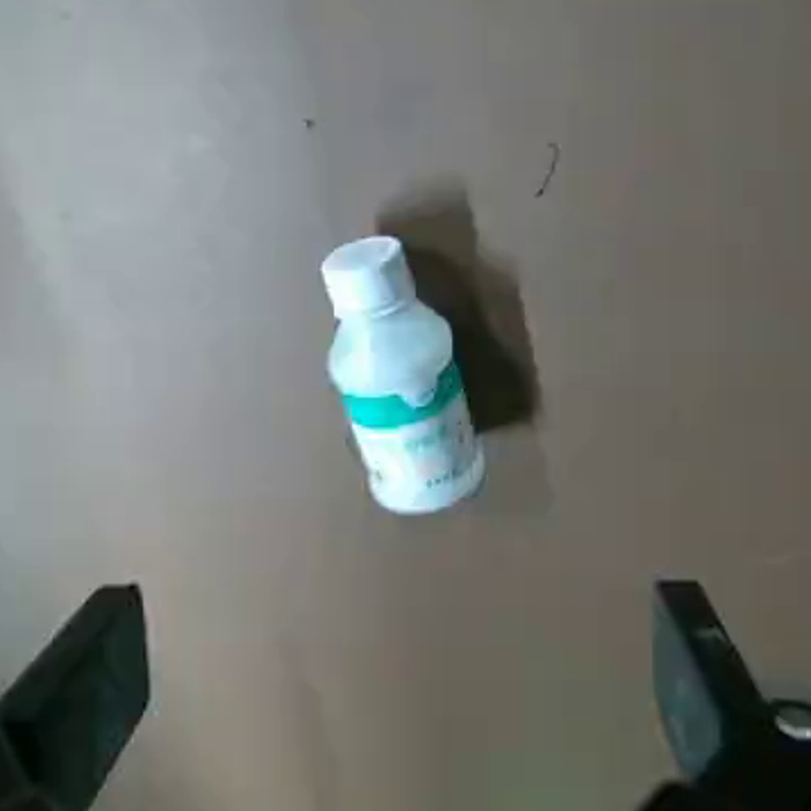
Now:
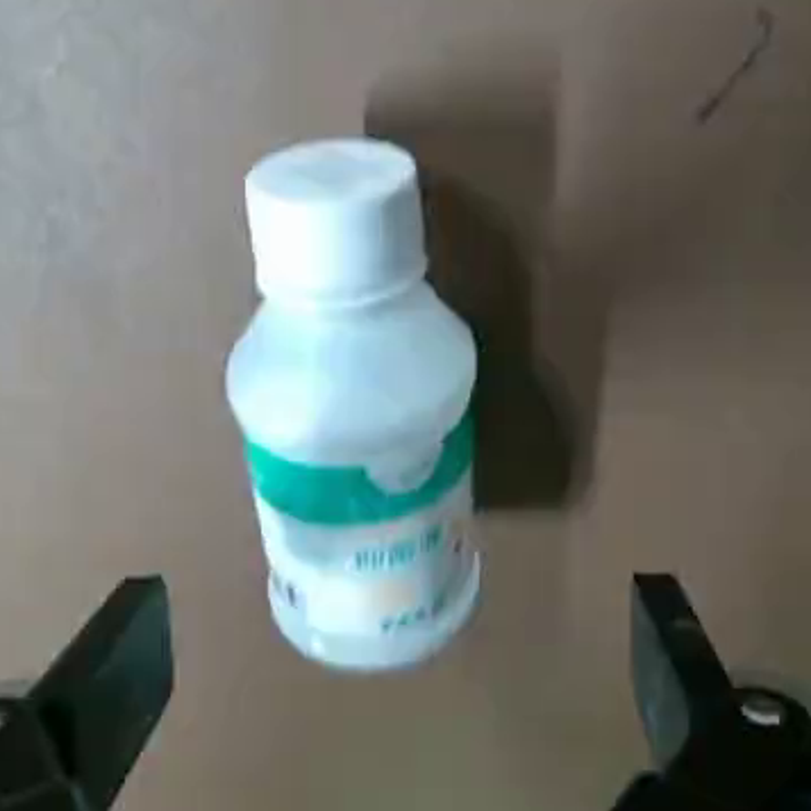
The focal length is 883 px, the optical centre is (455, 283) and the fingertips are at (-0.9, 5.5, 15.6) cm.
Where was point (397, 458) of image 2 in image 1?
[414, 388]
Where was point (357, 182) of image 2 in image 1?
[373, 257]
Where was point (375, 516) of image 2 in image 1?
[410, 421]
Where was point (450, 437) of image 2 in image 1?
[442, 375]
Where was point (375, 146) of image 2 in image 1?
[380, 238]
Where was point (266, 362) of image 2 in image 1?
[345, 350]
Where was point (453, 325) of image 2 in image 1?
[434, 319]
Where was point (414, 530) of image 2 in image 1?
[433, 427]
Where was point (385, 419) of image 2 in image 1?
[404, 368]
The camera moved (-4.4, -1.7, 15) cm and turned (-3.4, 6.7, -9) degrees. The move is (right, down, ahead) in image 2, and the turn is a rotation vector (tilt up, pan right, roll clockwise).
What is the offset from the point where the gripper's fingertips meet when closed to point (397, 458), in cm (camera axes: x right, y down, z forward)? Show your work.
Match in image 1: (414, 388)
Lens distortion: small
Corrected for the turn = (414, 388) rotated by (3.4, -6.7, 9) degrees = (298, 320)
Disparity in y = 320 - 458 = -138 px
Pixels from centre = 320 - 283 = 37 px
Depth = (focal length * move down - pixels from centre * move ahead) / disparity = (883 * (-1.7) - 37 * 15) / (-138) = (-1501.1 - 555) / (-138) = -2056.1 / (-138) = 14.9 cm
Right of the camera = (x - centre x) * depth / focal length = (397 - 455) * 14.9 / 883 = -1.0 cm
Down from the camera = (y - centre y) * depth / focal length = (458 - 283) * 14.9 / 883 = 3.0 cm
Offset = (right, down, depth) - fingertips = (-1.0, 3.0, 14.9) - (-0.9, 5.5, 15.6) = (-0.1, -2.5, -0.7) cm
If I closed now, would that point be between the fingertips? no
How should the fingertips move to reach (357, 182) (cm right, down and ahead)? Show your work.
Match in image 1: (373, 257)
Lens distortion: small
Corrected for the turn = (373, 257) rotated by (3.4, -6.7, 9) degrees = (276, 183)
Disparity in x = 276 - 357 = -81 px
Pixels from centre = 276 - 455 = -179 px
Depth = (focal length * move right - pixels from centre * move ahead) / disparity = (883 * (-4.4) - (-179) * 15) / (-81) = (-3885.2 - (-2685)) / (-81) = -1200.2 / (-81) = 14.8 cm
Right of the camera = (x - centre x) * depth / focal length = (357 - 455) * 14.8 / 883 = -1.6 cm
Down from the camera = (y - centre y) * depth / focal length = (182 - 283) * 14.8 / 883 = -1.7 cm
Offset = (right, down, depth) - fingertips = (-1.6, -1.7, 14.8) - (-0.9, 5.5, 15.6) = (-0.7, -7.2, -0.8) cm
If I closed now, would that point be between the fingertips? no
